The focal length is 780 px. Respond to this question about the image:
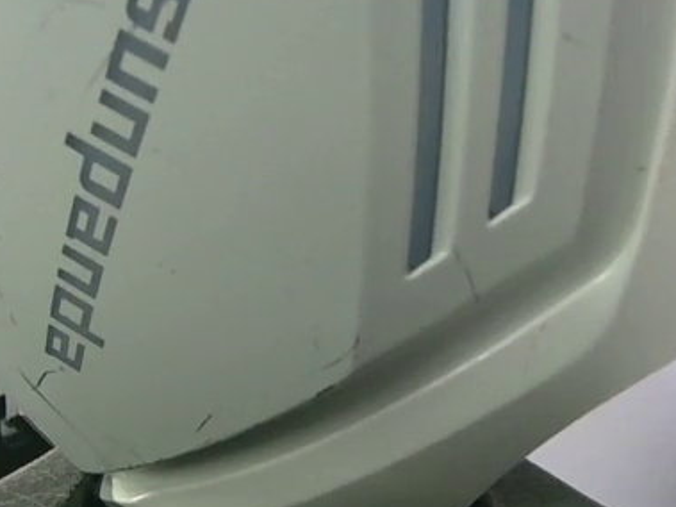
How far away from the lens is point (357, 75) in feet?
0.214

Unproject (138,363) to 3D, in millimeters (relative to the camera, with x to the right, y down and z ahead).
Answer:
(-21, 11, 80)

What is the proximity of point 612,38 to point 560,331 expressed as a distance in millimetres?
26

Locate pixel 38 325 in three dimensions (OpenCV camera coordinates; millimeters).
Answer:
(-32, 8, 81)

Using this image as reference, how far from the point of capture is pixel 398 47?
64mm

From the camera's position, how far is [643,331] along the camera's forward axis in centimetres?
7.2

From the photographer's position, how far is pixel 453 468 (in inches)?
3.14

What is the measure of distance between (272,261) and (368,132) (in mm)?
15

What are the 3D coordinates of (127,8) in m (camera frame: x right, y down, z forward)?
(-0.018, -0.021, 0.067)

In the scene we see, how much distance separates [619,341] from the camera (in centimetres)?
7.2

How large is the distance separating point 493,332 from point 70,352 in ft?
0.145

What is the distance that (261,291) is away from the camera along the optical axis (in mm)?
74

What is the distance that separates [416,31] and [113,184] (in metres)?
0.031

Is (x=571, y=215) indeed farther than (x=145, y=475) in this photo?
No

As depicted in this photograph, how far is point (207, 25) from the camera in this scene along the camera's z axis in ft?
0.216

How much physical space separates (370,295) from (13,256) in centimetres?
3.7

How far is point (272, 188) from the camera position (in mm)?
70

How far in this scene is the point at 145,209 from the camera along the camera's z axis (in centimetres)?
7.3

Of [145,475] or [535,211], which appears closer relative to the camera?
[535,211]
